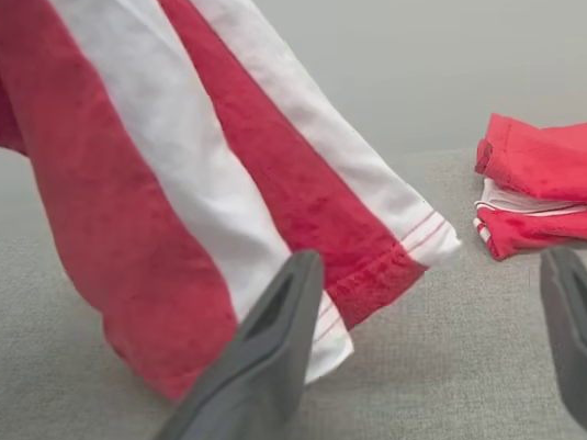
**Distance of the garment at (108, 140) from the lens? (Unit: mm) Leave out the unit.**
182

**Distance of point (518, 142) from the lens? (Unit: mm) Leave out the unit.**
354

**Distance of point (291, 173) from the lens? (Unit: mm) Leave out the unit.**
196

